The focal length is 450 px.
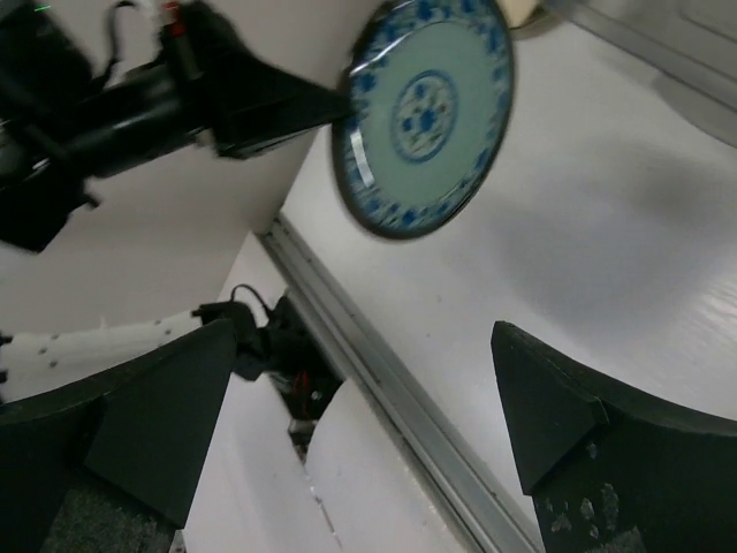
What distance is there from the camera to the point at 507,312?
416 mm

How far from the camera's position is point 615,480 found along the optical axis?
0.234ft

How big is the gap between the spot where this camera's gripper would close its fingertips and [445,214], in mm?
115

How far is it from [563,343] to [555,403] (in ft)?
0.98

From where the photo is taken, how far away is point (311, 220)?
70.0cm

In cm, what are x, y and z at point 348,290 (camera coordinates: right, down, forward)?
(-4.0, 2.3, 59.8)

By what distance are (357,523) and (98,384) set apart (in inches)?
18.88

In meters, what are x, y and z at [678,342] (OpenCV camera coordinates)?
(0.208, 0.048, 0.311)

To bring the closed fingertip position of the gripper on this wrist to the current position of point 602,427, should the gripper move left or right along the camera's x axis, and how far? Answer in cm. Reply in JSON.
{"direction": "right", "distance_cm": 4.4}

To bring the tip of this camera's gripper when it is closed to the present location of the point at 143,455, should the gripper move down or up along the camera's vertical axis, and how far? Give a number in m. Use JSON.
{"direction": "down", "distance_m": 0.019}

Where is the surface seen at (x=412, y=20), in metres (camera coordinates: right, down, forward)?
(0.020, -0.150, 0.266)

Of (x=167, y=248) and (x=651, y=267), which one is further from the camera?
(x=167, y=248)

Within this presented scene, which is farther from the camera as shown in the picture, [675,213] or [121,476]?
[675,213]

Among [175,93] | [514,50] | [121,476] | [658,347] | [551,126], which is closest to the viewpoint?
[121,476]

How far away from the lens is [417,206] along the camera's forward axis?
268mm

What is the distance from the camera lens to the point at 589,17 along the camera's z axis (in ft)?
1.35

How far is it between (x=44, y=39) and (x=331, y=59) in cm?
53.2

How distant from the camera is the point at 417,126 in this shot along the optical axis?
10.86 inches

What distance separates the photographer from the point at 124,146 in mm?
293

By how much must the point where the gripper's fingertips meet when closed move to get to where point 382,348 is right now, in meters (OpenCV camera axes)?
(0.011, 0.069, 0.381)

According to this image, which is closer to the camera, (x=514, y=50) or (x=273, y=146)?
(x=514, y=50)

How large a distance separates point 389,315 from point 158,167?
0.45 m

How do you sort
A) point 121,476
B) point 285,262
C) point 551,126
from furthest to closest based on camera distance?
1. point 285,262
2. point 551,126
3. point 121,476

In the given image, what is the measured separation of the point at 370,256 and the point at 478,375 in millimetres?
219

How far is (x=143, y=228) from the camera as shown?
2.408 feet

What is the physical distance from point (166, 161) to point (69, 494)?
0.71 metres

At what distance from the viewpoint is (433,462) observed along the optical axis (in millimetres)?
447
